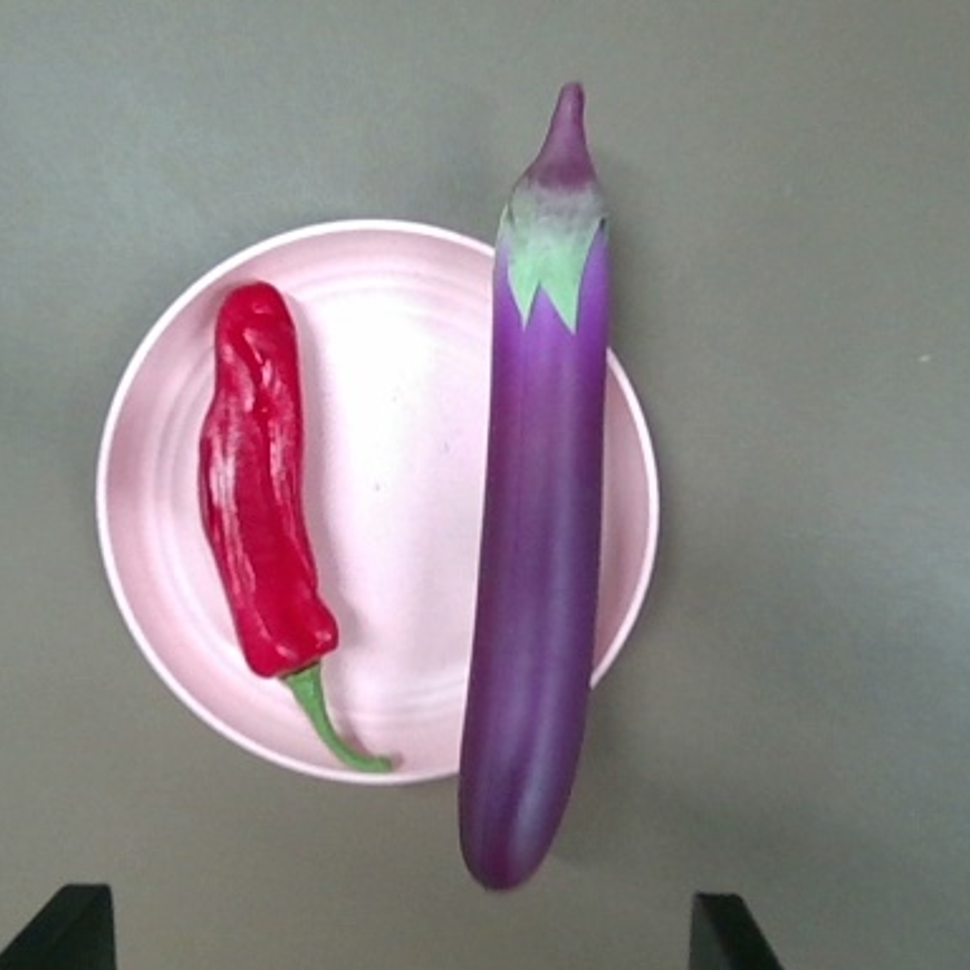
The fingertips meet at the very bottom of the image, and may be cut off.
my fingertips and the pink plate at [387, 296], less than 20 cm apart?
no

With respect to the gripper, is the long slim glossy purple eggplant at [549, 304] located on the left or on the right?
Easy: right.

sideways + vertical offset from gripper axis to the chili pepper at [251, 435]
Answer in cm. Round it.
Shift 6 cm to the left and 10 cm up.

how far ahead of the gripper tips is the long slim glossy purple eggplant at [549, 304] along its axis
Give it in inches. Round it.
Something like 5 in.

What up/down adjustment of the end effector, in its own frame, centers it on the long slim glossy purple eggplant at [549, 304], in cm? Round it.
Move the gripper 13 cm up.

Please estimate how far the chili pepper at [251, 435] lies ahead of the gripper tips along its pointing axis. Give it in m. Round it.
Roughly 0.17 m.

